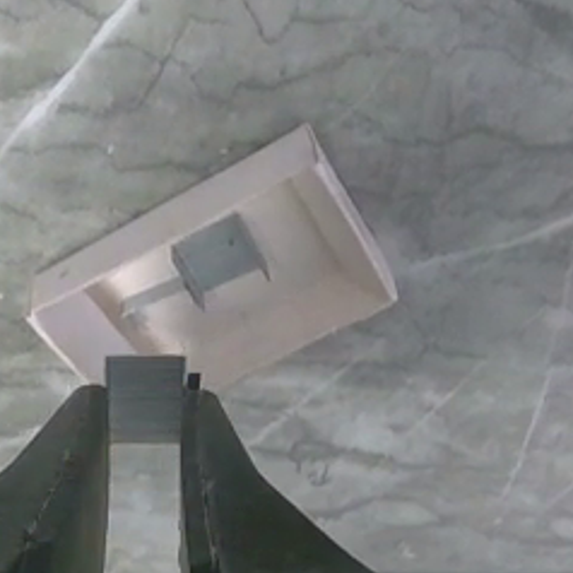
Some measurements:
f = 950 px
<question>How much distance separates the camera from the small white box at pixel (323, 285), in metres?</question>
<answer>0.17 m.</answer>
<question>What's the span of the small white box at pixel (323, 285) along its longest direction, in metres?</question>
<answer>0.05 m.</answer>
